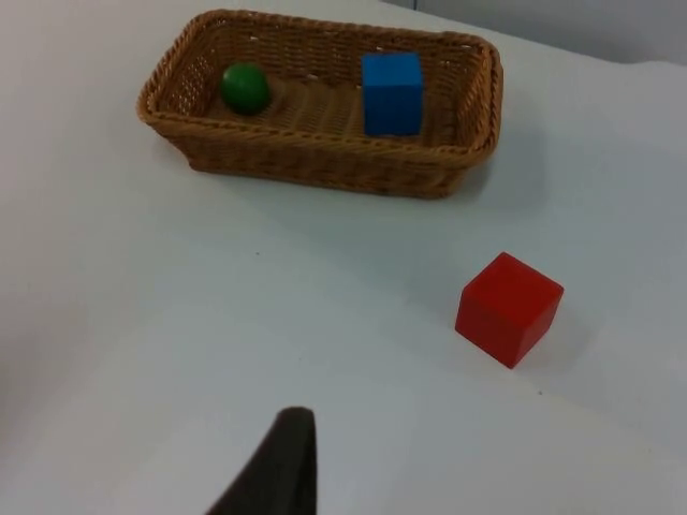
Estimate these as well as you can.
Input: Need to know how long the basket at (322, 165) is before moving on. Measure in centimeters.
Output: 29.5 centimeters
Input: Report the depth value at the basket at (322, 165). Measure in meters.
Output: 0.536 meters
